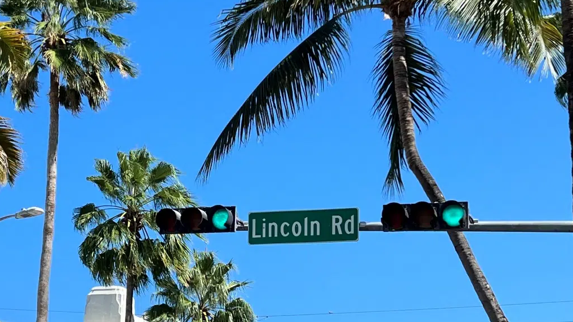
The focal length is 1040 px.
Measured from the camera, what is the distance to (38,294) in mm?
28525

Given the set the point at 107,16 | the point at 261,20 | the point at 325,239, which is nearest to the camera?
the point at 325,239

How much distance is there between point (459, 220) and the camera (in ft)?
43.5

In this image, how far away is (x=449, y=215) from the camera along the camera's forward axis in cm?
1329

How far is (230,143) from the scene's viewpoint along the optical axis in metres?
18.1

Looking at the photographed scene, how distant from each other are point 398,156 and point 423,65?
1.78 meters

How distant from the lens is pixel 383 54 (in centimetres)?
1965

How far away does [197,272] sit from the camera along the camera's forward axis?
135 feet

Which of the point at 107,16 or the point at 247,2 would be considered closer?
the point at 247,2

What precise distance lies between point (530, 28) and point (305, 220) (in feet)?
18.6

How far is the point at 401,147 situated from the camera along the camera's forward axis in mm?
19743

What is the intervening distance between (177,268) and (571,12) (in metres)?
23.6

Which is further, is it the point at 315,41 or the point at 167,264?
the point at 167,264

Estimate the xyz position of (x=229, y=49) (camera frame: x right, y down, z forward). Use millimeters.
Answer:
(-988, -1938, 18031)

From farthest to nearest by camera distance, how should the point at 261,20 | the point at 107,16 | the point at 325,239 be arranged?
the point at 107,16, the point at 261,20, the point at 325,239

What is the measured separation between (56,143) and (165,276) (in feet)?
22.9

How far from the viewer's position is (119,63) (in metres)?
31.8

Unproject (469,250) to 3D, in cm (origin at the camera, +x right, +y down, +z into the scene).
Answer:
(273, 135, 1595)

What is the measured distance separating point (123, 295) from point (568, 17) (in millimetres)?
27461

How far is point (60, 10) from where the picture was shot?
30.8 m

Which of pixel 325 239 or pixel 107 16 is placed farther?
pixel 107 16

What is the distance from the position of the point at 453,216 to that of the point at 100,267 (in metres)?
22.2

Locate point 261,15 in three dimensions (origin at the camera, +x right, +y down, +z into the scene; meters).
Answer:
(-0.44, -2.50, 17.86)
